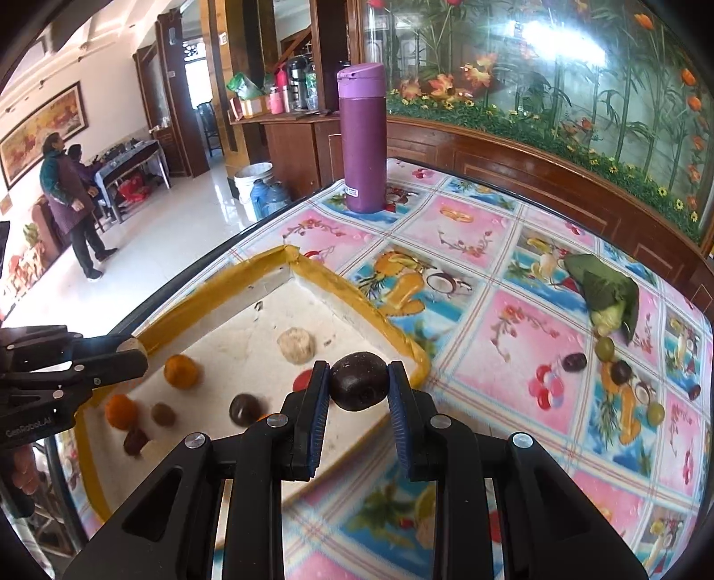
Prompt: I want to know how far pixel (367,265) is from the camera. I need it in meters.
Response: 0.314

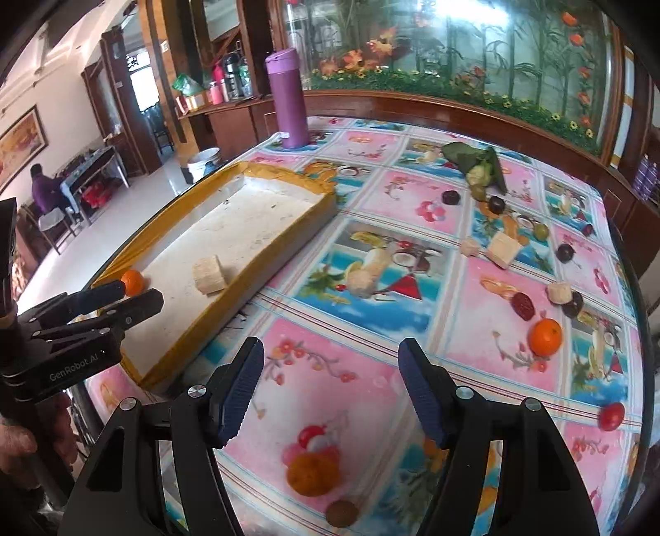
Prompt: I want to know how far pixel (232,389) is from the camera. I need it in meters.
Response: 0.078

